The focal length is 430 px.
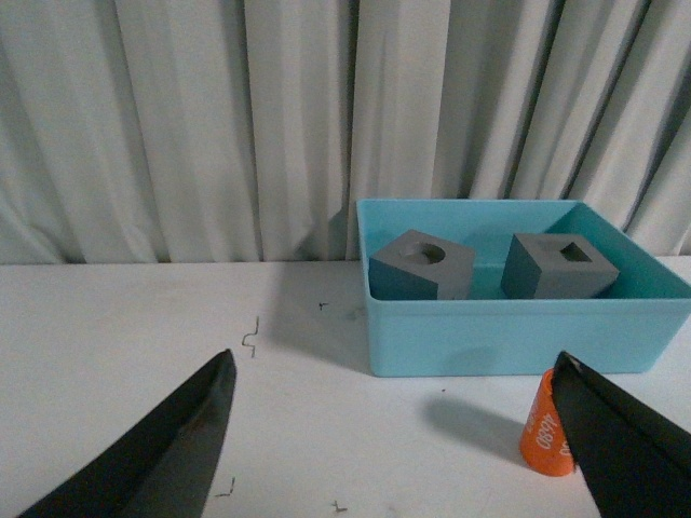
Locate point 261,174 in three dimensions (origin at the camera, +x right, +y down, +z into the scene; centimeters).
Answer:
(-10.7, -11.8, 55.6)

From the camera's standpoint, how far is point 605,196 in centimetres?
60.6

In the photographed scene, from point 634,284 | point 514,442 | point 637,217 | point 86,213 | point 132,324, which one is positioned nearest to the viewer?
point 514,442

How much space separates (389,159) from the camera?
1.809 ft

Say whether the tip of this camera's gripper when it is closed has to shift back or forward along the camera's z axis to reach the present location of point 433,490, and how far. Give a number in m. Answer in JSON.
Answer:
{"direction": "forward", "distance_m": 0.241}

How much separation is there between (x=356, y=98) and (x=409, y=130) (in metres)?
0.076

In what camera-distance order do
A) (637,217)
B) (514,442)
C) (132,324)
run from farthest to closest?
1. (637,217)
2. (132,324)
3. (514,442)

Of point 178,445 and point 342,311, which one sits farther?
point 342,311

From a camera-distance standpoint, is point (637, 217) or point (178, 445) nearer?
point (178, 445)

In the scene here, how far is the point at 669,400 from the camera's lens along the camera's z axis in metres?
0.423

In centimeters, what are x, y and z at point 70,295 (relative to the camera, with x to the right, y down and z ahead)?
(-36.4, 3.9, 56.7)

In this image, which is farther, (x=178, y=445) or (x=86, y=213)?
(x=86, y=213)

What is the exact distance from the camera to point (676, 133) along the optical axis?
22.39 inches

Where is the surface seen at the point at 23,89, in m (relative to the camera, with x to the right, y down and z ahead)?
(-0.365, -0.200, 0.484)

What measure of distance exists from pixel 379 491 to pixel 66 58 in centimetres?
54.2

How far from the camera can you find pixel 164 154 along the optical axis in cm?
53.7

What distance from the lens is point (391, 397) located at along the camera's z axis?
16.70 inches

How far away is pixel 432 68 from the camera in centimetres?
49.1

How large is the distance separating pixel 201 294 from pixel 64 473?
10.17 inches

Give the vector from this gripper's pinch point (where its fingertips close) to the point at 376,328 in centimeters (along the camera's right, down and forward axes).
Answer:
(2.0, 3.8, 30.3)

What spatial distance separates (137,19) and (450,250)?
16.61 inches

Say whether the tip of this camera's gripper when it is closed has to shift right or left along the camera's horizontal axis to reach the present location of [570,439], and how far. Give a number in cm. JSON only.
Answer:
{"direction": "right", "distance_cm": 4.0}

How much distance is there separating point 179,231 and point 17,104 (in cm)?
23.3

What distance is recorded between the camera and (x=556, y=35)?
49.4 cm

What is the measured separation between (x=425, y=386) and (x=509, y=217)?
0.288 metres

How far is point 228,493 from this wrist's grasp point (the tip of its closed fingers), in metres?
0.304

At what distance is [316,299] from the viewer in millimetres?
562
